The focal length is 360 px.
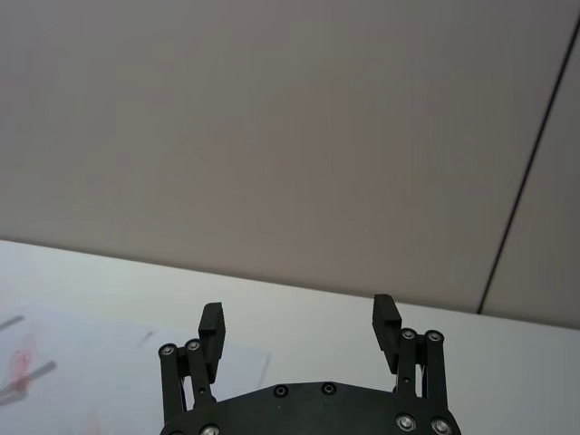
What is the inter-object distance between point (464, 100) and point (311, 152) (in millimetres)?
151

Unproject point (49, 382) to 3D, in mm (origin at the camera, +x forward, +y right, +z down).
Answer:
(321, -218, 150)

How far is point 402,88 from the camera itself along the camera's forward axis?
330mm

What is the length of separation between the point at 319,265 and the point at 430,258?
0.127 metres

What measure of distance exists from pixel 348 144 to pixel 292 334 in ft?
0.680

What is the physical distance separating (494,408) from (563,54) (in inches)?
12.16

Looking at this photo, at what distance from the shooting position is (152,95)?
38.4 cm

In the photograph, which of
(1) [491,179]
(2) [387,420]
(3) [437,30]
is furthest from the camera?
(1) [491,179]

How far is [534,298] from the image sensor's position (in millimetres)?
393

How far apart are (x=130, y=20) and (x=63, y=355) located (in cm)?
33.8

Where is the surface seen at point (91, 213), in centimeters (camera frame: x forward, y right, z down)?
(47.2, -26.4, -0.6)

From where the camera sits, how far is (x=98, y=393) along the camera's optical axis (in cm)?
31.4

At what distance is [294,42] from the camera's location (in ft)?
1.087

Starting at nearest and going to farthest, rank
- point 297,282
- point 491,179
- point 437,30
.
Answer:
point 437,30 < point 491,179 < point 297,282

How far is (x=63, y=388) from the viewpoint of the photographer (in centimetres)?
31.7

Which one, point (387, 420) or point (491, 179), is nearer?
point (387, 420)

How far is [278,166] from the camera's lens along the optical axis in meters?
0.389

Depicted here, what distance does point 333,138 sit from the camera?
36.3 cm

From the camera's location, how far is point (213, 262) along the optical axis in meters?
0.464

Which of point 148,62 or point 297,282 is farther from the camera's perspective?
point 297,282

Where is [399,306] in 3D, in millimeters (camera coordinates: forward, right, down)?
(417, 129, 104)

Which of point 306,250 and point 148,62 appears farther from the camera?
point 306,250

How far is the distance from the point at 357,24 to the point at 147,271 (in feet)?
1.227
